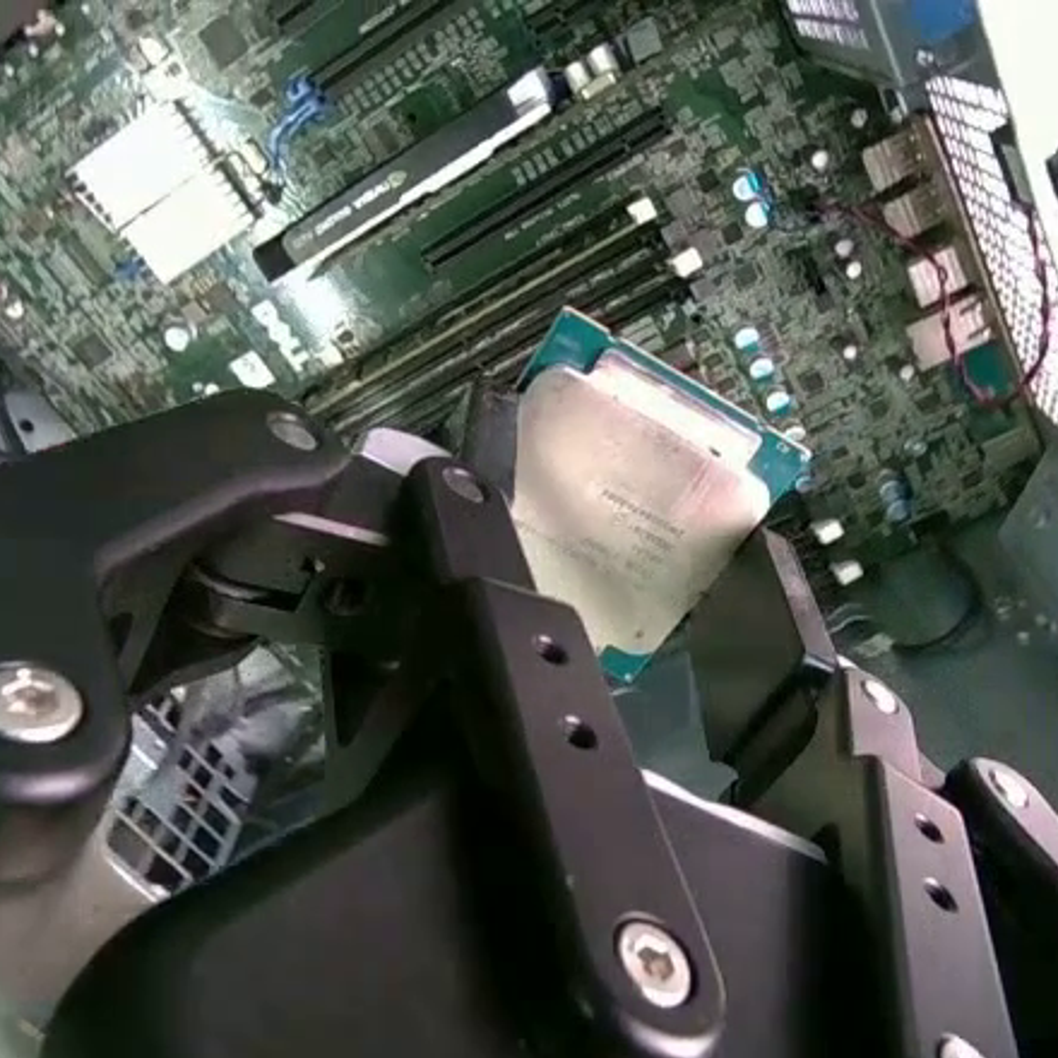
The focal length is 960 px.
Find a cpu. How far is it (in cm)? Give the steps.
Location: (640, 494)
Edge pixels: (518, 397), (720, 572)
Apparent span = sqrt((720 - 518)**2 + (572 - 397)**2) = 267 px
True span ~ 4.5 cm
Distance = focal length * true span / apparent span = 960 * 4.5 / 267 = 16.2 cm
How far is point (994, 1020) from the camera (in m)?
0.077
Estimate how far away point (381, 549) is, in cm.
10.8
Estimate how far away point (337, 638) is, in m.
0.112
